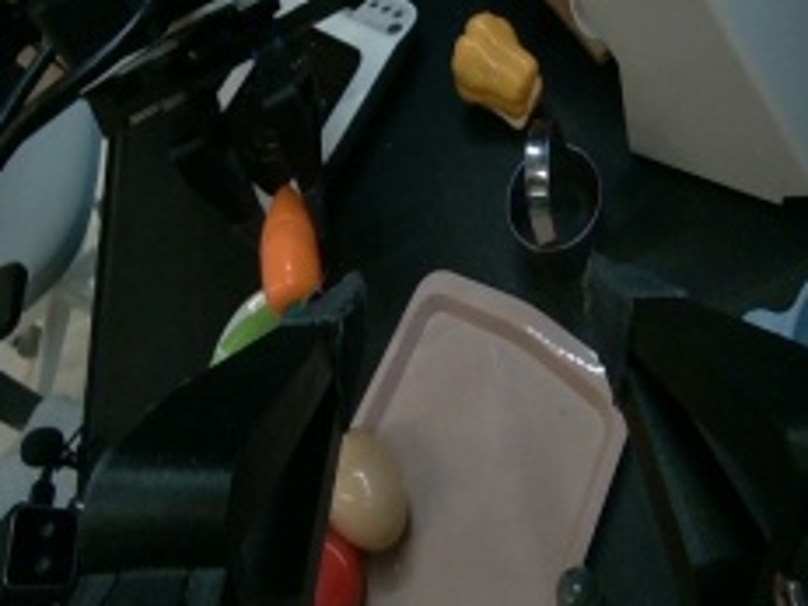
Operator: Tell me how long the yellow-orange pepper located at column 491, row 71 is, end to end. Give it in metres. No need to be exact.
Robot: Roughly 0.06 m at its longest.
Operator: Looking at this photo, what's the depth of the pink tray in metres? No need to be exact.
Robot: It's roughly 0.32 m from the lens.
